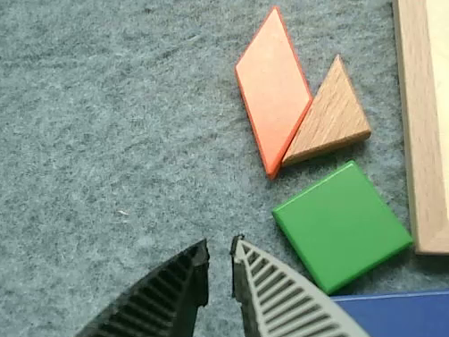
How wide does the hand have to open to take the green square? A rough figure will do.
approx. 0.04 meters
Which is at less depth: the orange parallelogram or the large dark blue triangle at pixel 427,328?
the large dark blue triangle
